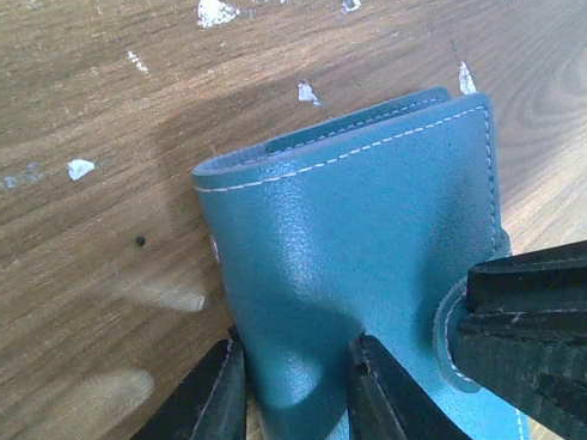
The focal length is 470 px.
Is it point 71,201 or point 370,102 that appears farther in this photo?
point 370,102

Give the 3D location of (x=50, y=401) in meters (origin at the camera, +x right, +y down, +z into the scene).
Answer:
(-0.041, 0.031, 0.080)

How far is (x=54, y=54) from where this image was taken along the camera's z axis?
73mm

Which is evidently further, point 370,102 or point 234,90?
point 370,102

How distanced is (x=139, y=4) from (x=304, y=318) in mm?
63

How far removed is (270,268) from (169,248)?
21 millimetres

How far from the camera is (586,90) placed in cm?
17.8

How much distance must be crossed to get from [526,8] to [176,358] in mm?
148

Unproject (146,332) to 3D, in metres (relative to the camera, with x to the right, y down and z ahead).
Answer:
(-0.027, 0.021, 0.088)

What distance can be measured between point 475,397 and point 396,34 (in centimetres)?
9.3

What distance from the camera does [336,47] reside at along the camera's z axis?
0.106 meters

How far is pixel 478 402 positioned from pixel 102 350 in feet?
0.298

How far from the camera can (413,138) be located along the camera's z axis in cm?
9.4

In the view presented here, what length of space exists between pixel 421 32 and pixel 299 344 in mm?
86

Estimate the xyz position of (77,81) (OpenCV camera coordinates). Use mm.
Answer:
(-36, -23, 76)

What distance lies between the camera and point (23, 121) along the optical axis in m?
0.072

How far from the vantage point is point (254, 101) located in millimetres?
95

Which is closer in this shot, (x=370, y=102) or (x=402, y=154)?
(x=402, y=154)

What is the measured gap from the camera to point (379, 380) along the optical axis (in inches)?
2.91

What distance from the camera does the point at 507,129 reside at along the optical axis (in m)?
0.149

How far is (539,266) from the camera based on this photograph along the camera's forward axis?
0.095m
